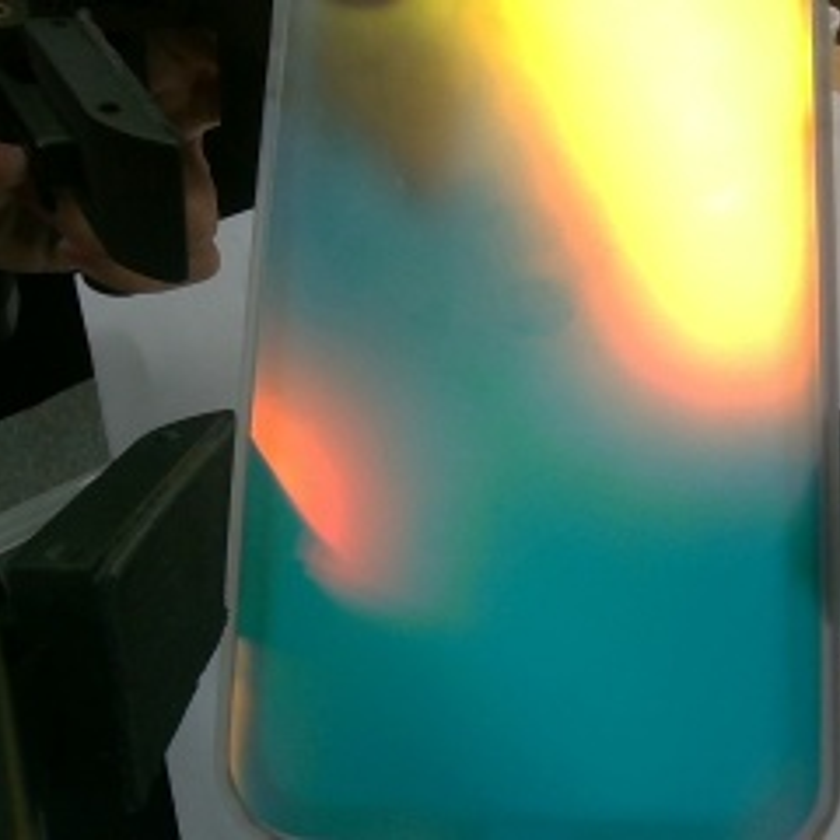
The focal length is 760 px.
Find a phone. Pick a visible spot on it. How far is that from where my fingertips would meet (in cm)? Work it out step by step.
Where the fingertips would meet: pixel (517, 463), depth ~ 11.2 cm
Phone: pixel (537, 551), depth ~ 8.0 cm
Ahead = object depth - fingertip depth = 8.0 - 11.2 = -3.2 cm
Right of the fingertips ~ 0.0 cm
Down from the fingertips ~ 0.7 cm
Straight-line distance = sqrt(ahead**2 + right**2 + down**2) = sqrt((-3.2)**2 + 0.0**2 + 0.7**2) = 3.3 cm
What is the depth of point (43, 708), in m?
0.062
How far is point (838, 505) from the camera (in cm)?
8.0
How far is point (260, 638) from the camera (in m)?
0.080
